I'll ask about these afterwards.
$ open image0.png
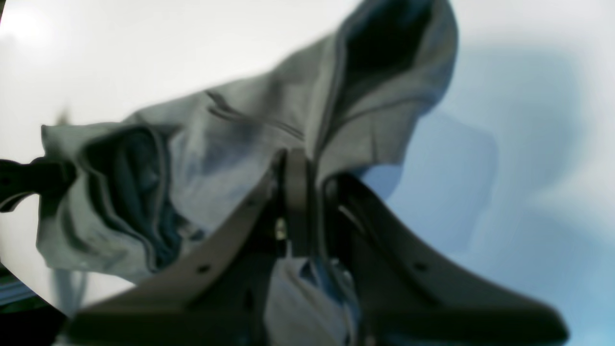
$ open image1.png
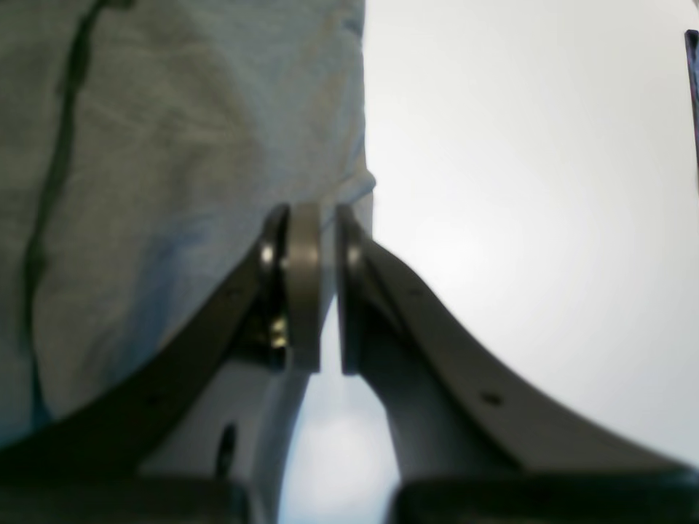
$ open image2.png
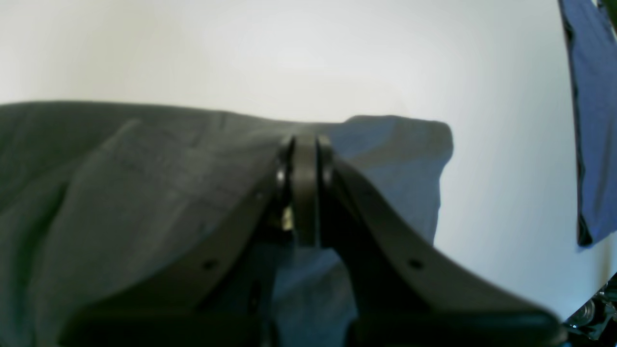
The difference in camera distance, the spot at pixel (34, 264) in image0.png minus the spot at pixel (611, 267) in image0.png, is 27 cm.
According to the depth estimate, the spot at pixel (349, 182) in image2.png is 9 cm from the camera.
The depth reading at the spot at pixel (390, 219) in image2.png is 7 cm.
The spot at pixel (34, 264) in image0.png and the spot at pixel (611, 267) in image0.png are 65 cm apart.
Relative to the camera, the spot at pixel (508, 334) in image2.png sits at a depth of 4 cm.
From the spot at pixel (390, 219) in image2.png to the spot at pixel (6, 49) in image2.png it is 16 cm.
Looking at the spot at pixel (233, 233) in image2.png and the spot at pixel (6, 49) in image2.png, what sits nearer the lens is the spot at pixel (233, 233) in image2.png.
